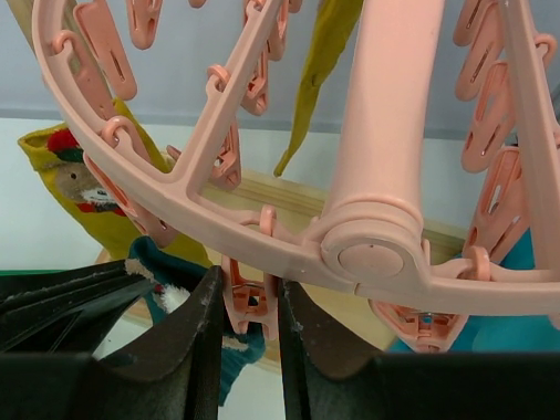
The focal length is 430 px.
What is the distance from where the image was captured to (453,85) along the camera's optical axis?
654 millimetres

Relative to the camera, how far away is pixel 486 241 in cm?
17.5

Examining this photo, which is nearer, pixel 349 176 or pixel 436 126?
pixel 349 176

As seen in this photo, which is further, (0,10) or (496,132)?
(0,10)

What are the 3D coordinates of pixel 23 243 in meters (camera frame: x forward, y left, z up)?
(0.576, 0.355, -0.047)

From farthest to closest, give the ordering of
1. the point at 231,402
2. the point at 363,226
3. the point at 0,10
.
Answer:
the point at 0,10, the point at 363,226, the point at 231,402

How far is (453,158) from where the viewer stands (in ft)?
2.29

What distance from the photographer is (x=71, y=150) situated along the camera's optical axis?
0.23 m

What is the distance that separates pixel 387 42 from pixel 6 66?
703 millimetres

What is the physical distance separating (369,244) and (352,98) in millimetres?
52

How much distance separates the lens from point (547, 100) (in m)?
0.16

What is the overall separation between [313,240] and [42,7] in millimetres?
160

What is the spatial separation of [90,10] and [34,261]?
45.6 cm

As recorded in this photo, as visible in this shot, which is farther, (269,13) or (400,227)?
(269,13)

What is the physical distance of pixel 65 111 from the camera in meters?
0.14

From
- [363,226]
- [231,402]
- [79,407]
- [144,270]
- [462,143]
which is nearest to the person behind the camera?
[79,407]

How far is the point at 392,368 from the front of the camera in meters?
0.04

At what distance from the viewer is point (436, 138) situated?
0.72 m

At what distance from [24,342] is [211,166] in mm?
104

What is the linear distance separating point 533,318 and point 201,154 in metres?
0.27

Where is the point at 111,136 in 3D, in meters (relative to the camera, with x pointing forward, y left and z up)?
(0.140, 0.056, 0.024)

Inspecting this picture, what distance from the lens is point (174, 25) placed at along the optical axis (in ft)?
1.92

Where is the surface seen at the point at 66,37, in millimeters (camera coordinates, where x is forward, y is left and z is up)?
(176, 89, 73)
